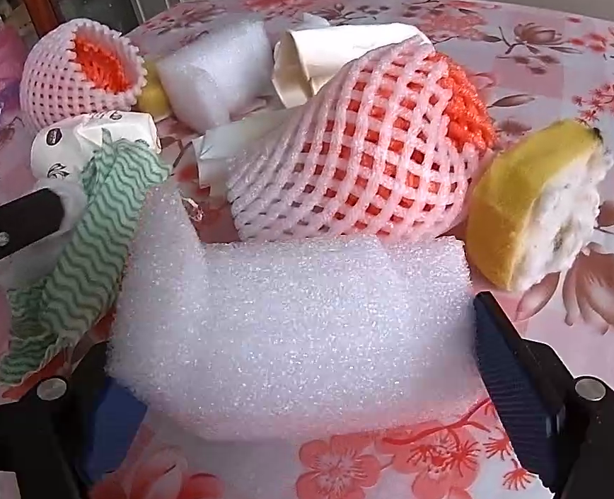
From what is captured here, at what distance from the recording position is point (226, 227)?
0.738ft

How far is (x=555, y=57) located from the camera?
0.284m

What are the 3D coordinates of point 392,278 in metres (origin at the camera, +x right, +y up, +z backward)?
(0.023, -0.008, -0.116)

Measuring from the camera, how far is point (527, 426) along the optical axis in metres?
0.077

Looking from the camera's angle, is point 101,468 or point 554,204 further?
point 554,204

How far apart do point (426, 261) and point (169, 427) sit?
4.67 inches

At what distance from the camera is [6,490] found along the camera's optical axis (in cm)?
14.3

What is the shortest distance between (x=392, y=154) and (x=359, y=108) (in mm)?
20

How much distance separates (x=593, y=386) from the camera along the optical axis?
0.239 ft

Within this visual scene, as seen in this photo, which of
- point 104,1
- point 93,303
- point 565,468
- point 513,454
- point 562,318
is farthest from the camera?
point 104,1

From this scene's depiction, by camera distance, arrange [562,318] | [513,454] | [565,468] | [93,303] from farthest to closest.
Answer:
[93,303]
[562,318]
[513,454]
[565,468]

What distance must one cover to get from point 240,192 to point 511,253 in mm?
107

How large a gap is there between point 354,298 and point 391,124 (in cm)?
6.5

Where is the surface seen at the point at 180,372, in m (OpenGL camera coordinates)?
(-0.031, -0.031, -0.101)

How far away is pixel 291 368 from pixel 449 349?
4.1 cm

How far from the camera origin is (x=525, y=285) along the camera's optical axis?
6.42 inches

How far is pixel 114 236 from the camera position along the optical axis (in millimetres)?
191

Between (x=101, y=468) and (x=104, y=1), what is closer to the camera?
(x=101, y=468)

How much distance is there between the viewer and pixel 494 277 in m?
0.164

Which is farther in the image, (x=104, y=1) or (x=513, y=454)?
(x=104, y=1)

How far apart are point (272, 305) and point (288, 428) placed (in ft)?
0.118

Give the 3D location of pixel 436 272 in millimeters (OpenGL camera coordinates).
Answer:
(36, -7, -118)

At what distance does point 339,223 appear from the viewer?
15.9cm
